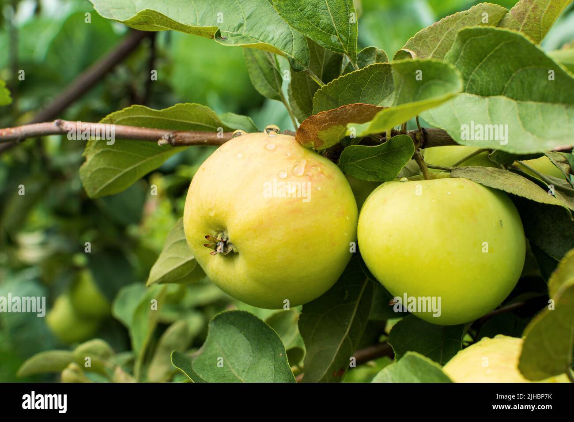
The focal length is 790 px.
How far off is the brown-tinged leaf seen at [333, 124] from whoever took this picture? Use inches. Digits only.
12.3

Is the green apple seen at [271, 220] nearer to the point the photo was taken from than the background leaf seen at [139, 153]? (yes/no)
Yes.

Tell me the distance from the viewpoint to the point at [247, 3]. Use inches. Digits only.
13.6

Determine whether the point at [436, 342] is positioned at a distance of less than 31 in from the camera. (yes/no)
Yes.

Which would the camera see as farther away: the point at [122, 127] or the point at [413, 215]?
point at [122, 127]

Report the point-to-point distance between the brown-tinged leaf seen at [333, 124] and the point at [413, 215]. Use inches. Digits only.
1.9

